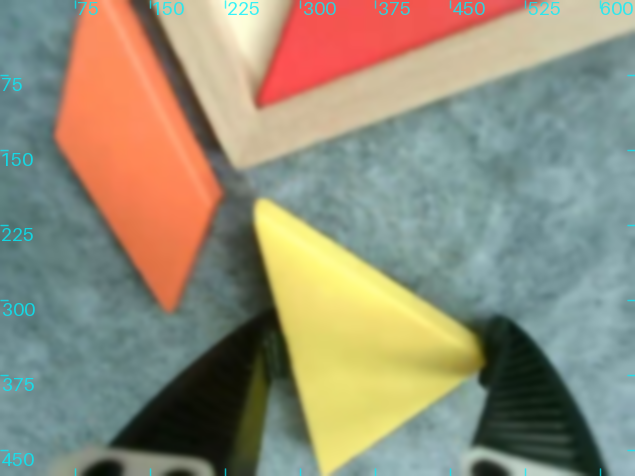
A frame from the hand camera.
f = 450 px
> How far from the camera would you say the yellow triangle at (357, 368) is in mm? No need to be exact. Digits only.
110
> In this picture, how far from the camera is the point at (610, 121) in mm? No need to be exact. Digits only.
92
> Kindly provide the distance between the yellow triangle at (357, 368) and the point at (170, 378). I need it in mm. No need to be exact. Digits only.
63
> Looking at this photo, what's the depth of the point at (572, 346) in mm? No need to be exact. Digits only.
120
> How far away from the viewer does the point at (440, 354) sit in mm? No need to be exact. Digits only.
106
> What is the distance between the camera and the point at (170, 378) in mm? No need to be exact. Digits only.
137
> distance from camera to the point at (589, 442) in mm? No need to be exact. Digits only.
79
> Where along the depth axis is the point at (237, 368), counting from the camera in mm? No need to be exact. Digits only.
98
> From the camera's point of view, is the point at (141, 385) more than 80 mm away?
Yep
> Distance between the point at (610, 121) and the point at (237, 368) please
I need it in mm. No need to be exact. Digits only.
94
